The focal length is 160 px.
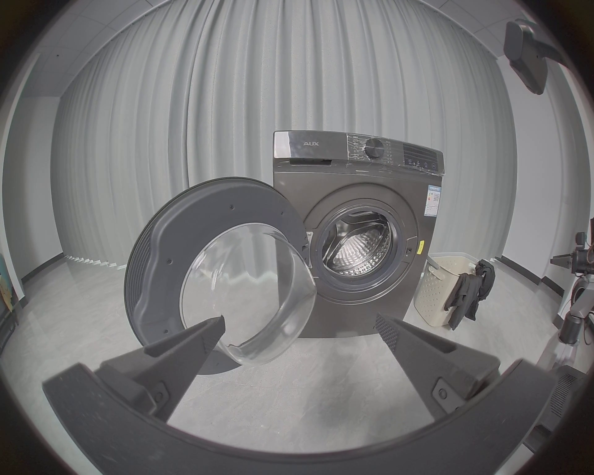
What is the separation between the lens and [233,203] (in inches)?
10.06

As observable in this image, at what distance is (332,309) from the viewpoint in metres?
0.602

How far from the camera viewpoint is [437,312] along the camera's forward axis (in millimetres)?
614

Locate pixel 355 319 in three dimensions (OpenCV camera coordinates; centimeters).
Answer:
(25.4, 35.5, 62.3)

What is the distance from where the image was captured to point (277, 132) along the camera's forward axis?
1.341ft

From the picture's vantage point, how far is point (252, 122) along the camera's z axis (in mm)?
819

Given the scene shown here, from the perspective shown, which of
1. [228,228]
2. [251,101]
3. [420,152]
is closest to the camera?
[228,228]

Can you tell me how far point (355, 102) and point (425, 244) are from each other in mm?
930

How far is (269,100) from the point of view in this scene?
0.773 meters

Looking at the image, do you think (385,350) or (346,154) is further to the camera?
(385,350)

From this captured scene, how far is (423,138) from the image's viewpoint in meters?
0.824

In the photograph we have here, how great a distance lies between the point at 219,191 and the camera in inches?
9.17

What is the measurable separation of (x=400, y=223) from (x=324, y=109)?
0.835 metres

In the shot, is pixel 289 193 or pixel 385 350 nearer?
pixel 289 193

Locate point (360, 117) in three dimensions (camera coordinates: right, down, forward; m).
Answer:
(0.400, -0.749, 0.825)

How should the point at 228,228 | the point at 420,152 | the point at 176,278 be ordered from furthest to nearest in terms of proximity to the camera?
1. the point at 420,152
2. the point at 228,228
3. the point at 176,278

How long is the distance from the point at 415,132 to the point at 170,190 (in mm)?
1737

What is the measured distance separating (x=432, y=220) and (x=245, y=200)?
612 mm

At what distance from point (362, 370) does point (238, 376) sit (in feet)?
1.624

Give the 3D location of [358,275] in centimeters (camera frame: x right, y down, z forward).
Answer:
(25.0, 15.5, 62.5)

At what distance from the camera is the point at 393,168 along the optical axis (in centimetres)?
42.2

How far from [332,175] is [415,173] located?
279 mm

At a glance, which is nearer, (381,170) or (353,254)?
(381,170)
